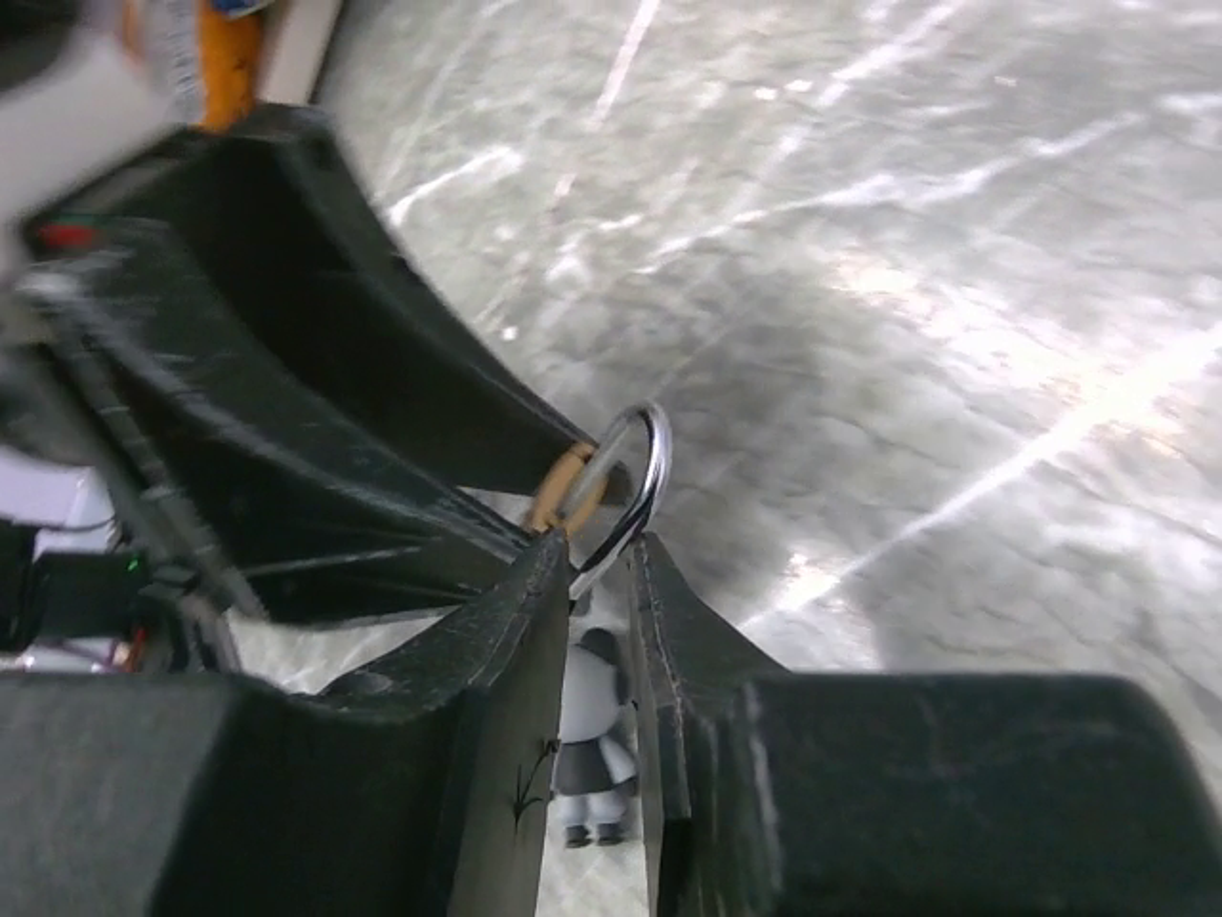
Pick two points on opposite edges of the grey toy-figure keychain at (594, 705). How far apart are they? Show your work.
True size ≈ 5.8 cm
Edge pixels: (594, 629), (594, 837)
Apparent size = 837 − 629 = 208 px
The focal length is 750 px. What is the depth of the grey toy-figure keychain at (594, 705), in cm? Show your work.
Distance = focal length × true size / apparent size = 750 × 5.8 / 208 = 20.9 cm
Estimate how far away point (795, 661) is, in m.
0.18
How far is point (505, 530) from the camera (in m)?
0.17
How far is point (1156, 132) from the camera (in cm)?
14.1
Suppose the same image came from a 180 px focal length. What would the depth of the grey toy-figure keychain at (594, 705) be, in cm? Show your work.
Distance = focal length × true size / apparent size = 180 × 5.8 / 208 = 5.0 cm
